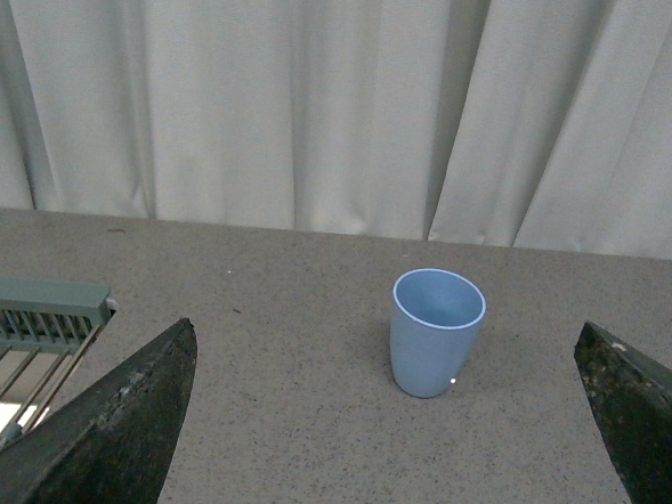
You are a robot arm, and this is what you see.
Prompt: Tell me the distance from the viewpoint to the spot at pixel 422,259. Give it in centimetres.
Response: ~61.7 cm.

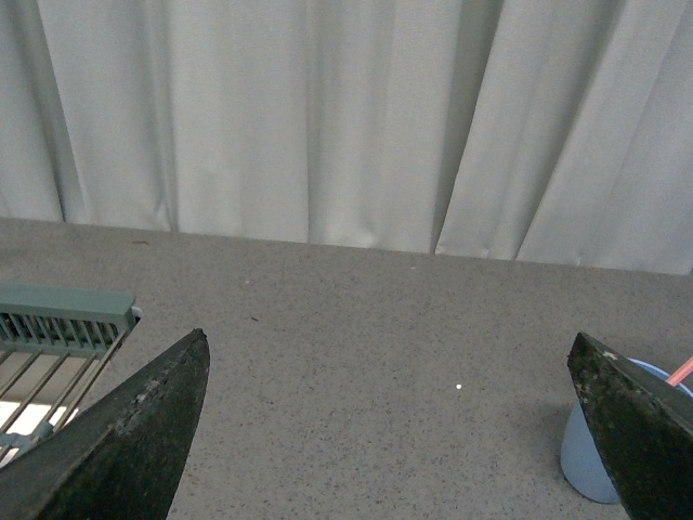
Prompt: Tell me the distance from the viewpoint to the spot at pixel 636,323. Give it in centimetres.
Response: ~55.6 cm.

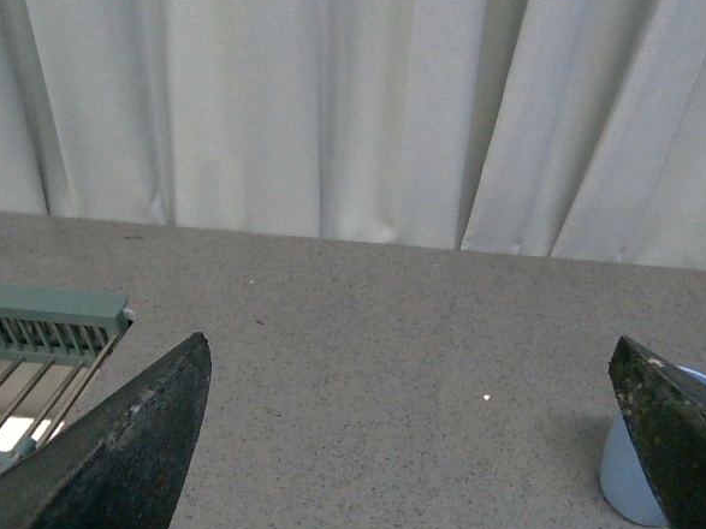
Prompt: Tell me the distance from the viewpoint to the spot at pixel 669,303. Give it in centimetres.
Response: ~58.4 cm.

